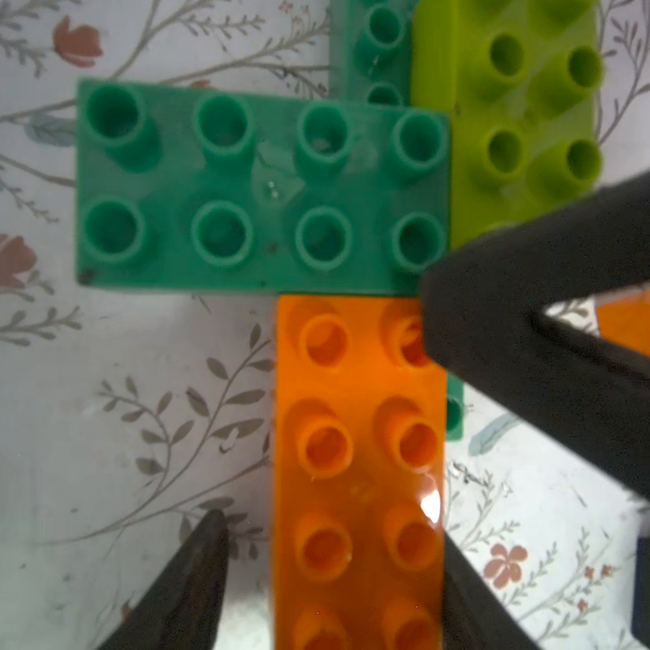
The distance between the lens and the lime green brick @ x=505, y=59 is 3 in.
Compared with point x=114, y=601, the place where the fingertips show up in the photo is higher.
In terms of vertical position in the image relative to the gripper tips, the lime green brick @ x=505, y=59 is further up.
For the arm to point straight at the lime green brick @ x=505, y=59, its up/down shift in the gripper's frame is 4 in up.
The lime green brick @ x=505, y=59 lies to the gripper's right.
